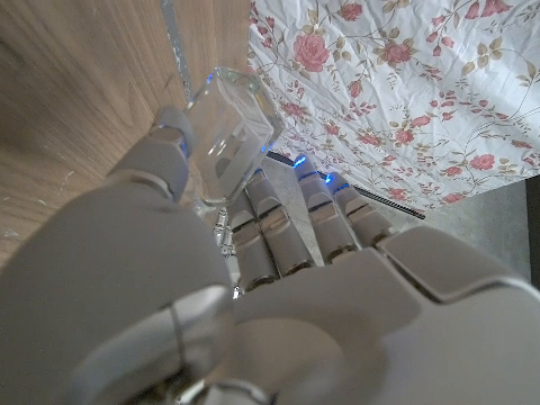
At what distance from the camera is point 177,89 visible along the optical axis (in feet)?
1.050

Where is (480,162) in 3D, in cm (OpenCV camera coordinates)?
(58.2, -10.1, 63.7)

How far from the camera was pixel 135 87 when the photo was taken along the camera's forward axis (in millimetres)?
242

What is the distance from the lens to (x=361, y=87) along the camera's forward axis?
22.50 inches

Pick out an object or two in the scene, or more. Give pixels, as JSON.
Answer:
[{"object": "shaker", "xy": [227, 122]}]

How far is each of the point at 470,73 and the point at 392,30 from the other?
17.0cm

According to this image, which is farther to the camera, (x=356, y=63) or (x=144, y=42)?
(x=356, y=63)

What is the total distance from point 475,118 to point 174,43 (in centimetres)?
62.1

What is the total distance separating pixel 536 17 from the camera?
0.337m

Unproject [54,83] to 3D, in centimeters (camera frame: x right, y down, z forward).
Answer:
(-12.7, -6.5, 16.7)

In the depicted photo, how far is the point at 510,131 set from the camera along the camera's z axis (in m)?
0.518

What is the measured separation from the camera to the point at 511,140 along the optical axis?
0.541 metres

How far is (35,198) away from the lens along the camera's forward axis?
179mm

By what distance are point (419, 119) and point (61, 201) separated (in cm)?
67.8

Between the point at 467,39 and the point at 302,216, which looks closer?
the point at 467,39

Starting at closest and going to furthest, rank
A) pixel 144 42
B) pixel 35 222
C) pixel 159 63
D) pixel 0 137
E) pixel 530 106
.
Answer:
pixel 0 137 < pixel 35 222 < pixel 144 42 < pixel 159 63 < pixel 530 106

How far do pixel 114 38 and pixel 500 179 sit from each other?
36.42 inches

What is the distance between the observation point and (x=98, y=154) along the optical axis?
22.2 centimetres
